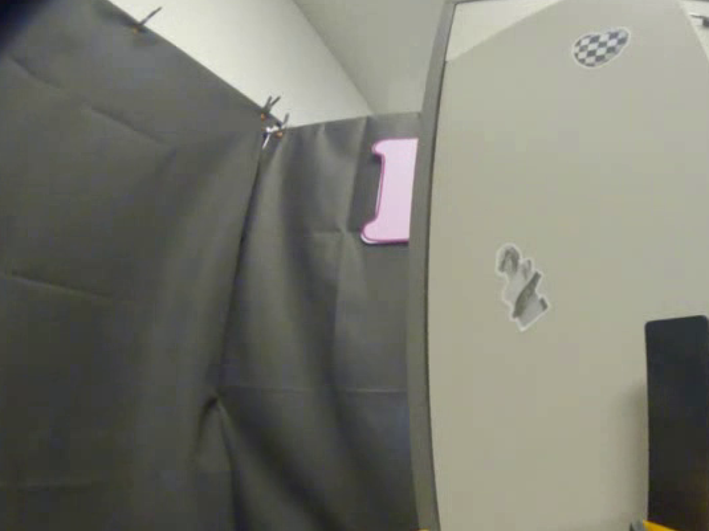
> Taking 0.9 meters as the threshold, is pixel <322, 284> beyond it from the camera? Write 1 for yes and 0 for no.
1
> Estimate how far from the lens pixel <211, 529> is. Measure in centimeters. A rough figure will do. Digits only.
81
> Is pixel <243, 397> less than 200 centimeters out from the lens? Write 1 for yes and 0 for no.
1
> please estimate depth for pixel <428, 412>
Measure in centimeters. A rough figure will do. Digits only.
35
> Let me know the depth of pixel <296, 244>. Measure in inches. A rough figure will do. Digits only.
45
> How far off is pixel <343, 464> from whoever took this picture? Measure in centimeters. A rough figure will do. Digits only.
88
